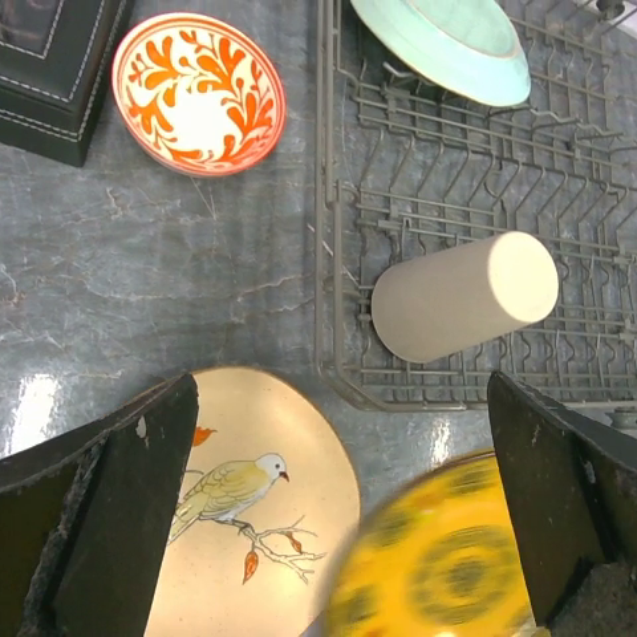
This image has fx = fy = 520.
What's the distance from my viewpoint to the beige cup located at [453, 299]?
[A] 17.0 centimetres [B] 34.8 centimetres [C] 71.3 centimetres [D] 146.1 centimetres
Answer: B
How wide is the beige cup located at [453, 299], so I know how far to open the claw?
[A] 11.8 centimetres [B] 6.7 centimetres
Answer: B
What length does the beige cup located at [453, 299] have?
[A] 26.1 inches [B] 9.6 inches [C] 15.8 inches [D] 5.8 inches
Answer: D
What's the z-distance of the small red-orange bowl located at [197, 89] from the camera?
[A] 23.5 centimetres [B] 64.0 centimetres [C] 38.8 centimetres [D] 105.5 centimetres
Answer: C
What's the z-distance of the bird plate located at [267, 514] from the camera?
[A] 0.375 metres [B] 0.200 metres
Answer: A
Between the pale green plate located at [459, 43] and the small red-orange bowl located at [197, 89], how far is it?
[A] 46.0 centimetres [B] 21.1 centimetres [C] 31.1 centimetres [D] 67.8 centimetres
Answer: B
